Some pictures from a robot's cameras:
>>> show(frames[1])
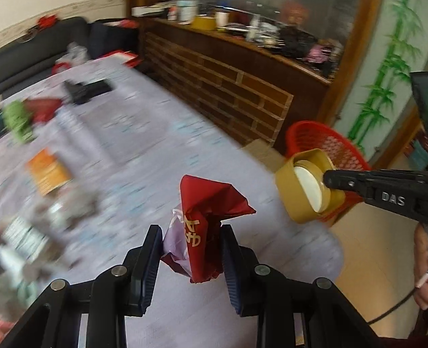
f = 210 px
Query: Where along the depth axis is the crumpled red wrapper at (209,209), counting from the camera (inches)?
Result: about 3.9 inches
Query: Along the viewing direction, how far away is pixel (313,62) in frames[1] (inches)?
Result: about 21.5 inches
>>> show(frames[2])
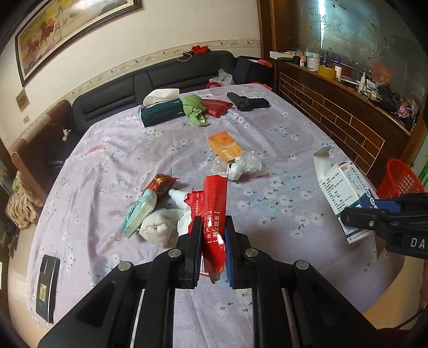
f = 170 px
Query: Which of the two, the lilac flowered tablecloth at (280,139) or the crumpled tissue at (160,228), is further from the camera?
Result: the lilac flowered tablecloth
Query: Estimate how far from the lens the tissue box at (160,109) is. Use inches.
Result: about 18.7 inches
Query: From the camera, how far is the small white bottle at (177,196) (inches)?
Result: about 10.4 inches
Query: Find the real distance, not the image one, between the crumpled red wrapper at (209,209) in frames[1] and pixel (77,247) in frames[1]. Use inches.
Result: about 8.5 inches
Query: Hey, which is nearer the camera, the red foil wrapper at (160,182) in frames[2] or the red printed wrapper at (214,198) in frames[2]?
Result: the red printed wrapper
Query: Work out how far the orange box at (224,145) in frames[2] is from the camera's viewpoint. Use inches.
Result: about 13.6 inches
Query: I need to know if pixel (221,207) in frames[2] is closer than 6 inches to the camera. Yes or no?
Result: yes
